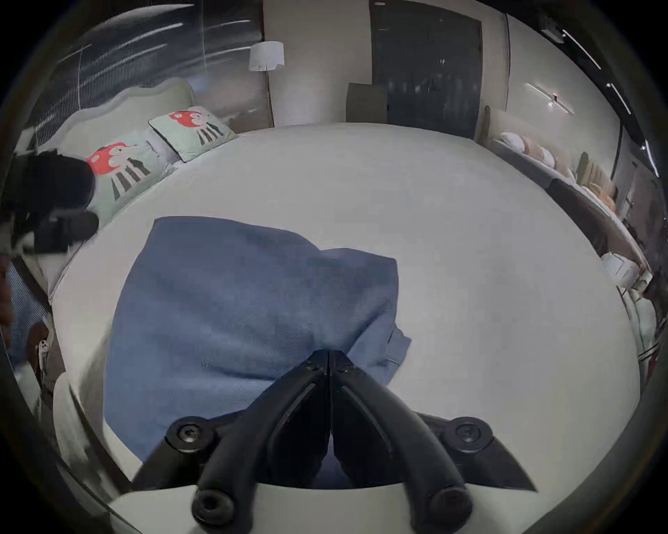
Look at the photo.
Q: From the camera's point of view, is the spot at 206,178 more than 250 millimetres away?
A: Yes.
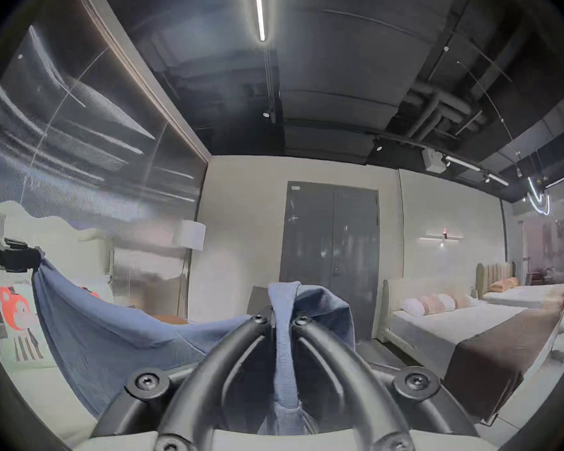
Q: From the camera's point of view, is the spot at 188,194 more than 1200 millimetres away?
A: Yes.
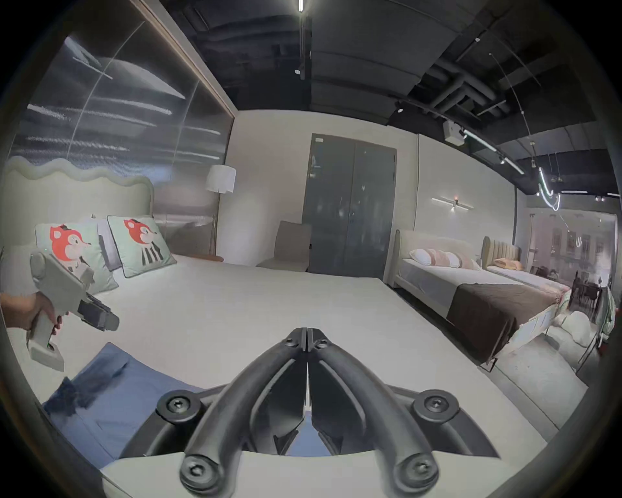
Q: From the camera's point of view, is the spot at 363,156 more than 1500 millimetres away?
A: Yes.
